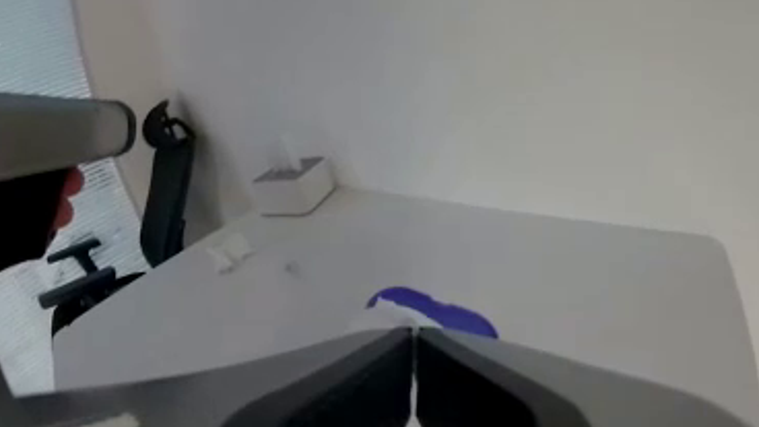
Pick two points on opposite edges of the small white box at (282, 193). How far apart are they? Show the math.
Real size ≈ 16.4 cm
Edges: (256, 208), (330, 168)
Size in the image = sqrt((330 - 256)^2 + (208 - 168)^2) = 84 px
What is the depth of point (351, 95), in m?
0.513
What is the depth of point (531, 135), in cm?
37.9
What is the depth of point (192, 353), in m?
0.267
